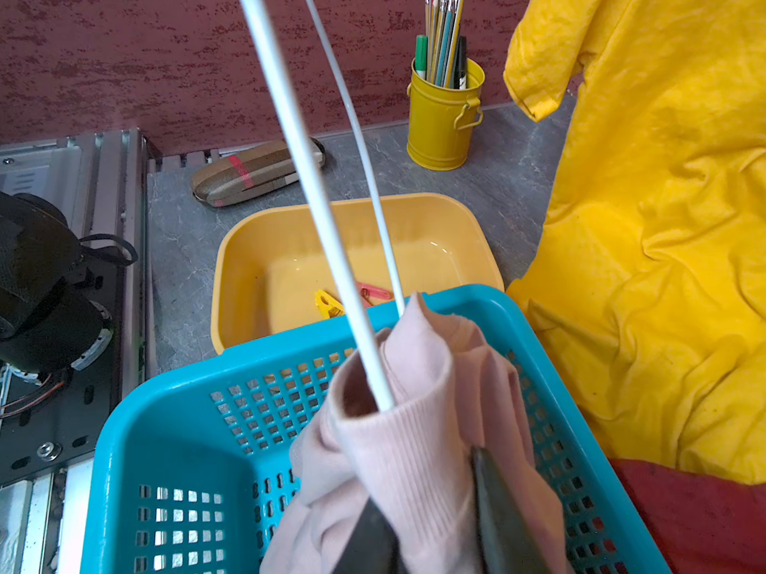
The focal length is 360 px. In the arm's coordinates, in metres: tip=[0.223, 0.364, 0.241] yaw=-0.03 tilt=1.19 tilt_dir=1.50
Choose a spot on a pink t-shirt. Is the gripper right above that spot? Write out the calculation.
Pink t-shirt: pixel (405, 453)
Going straight down, the gripper lands at: (437, 473)
Offset right in the picture ≈ -0.009 m
Offset up in the picture ≈ -0.005 m (as if seen from straight overhead; perspective puts the point's pixel above the landing spot)
Picture right, in the arm's axes = (cos(yaw), sin(yaw)) = (cos(-0.03), sin(-0.03)) = (1.000, -0.030)
Picture up, in the arm's axes = (-sin(yaw), cos(yaw)) = (0.030, 1.000)
Move = offset right · picture right + offset up · picture up = -0.009 · (1.000, -0.030) + (-0.005) · (0.030, 1.000) = (-0.009, -0.005) m
Goal = tip + move = (0.223, 0.364) + (-0.009, -0.005) = (0.214, 0.359) m
Distance to move = √((-0.009)² + (-0.005)²) = 0.010 m
Lined up (within 0.02 m)? 0.010 < 0.02, so yes
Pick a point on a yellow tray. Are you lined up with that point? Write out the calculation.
Yellow tray: pixel (283, 229)
Going straight down, the gripper lands at: (437, 473)
Offset right in the picture ≈ -0.141 m
Offset up in the picture ≈ 0.245 m
Picture right, in the arm's axes = (cos(yaw), sin(yaw)) = (cos(-0.03), sin(-0.03)) = (1.000, -0.030)
Picture up, in the arm's axes = (-sin(yaw), cos(yaw)) = (0.030, 1.000)
Move = offset right · picture right + offset up · picture up = -0.141 · (1.000, -0.030) + 0.245 · (0.030, 1.000) = (-0.134, 0.249) m
Goal = tip + move = (0.223, 0.364) + (-0.134, 0.249) = (0.089, 0.613) m
Distance to move = √((-0.134)² + 0.249²) = 0.283 m
Lined up (within 0.02 m)? 0.283 ≥ 0.02, so no
